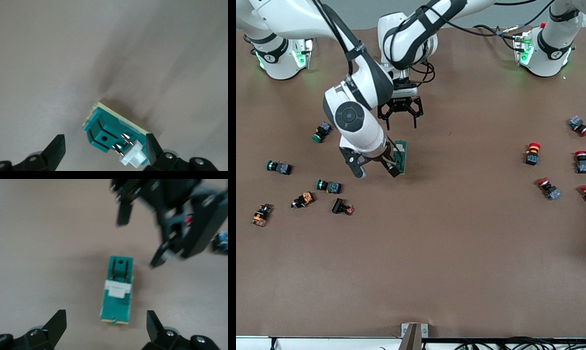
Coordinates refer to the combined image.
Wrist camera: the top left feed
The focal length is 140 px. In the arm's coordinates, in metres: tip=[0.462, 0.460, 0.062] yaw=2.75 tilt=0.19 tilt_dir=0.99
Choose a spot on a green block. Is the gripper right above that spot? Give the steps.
Green block: pixel (114, 134)
Going straight down, the gripper lands at: (107, 124)
Error right in the image ≈ 0.009 m
Error up in the image ≈ -0.015 m
Image right, in the arm's axes = (cos(yaw), sin(yaw)) = (cos(2.75), sin(2.75)) = (-0.924, 0.382)
Image up, in the arm's axes = (-sin(yaw), cos(yaw)) = (-0.382, -0.924)
Move = error right × image right + error up × image up = 0.009 × (-0.924, 0.382) + (-0.015) × (-0.382, -0.924) = (-0.003, 0.017) m
Target = tip + move = (0.462, 0.460) + (-0.003, 0.017) = (0.459, 0.477) m
Length of the move = √((-0.003)² + 0.017²) = 0.017 m
Lined up (within 0.02 m)? 0.017 < 0.02, so yes
